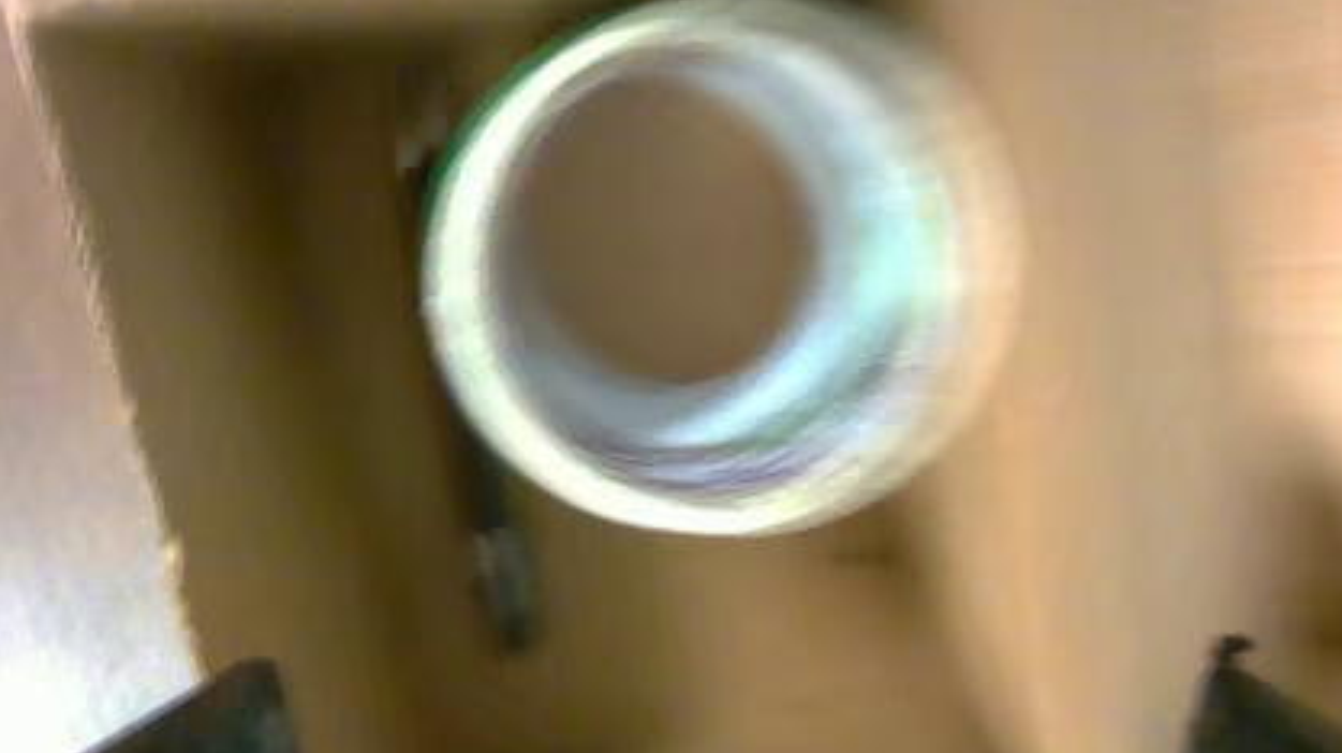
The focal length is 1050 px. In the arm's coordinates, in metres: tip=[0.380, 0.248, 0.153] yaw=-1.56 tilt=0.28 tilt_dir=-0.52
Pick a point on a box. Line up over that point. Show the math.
Box: pixel (838, 719)
Where the gripper would land: (652, 349)
Offset right in the picture ≈ 0.047 m
Offset up in the picture ≈ -0.101 m
Picture right, in the arm's axes = (cos(yaw), sin(yaw)) = (cos(-1.56), sin(-1.56)) = (0.011, -1.000)
Picture up, in the arm's axes = (-sin(yaw), cos(yaw)) = (1.000, 0.011)
Move = offset right * picture right + offset up * picture up = 0.047 * (0.011, -1.000) + (-0.101) * (1.000, 0.011) = (-0.100, -0.048) m
Target = tip + move = (0.380, 0.248) + (-0.100, -0.048) = (0.280, 0.200) m
Distance to move = sqrt((-0.100)^2 + (-0.048)^2) = 0.111 m
Lined up to begin with (within 0.02 m)? 0.111 >= 0.02, so no
